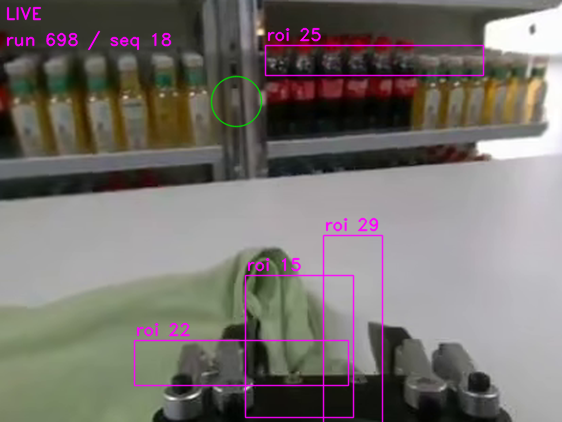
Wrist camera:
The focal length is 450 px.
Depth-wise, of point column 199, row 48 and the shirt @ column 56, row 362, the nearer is the shirt @ column 56, row 362.
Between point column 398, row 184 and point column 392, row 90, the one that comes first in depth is point column 398, row 184.
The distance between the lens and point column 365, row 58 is 1.161 m.
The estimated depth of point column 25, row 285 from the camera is 0.326 m.
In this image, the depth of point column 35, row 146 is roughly 0.973 m.
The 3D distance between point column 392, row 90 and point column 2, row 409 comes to 1.144 m.
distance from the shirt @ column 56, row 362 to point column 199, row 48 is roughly 1.272 m
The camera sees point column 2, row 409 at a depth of 0.211 m.
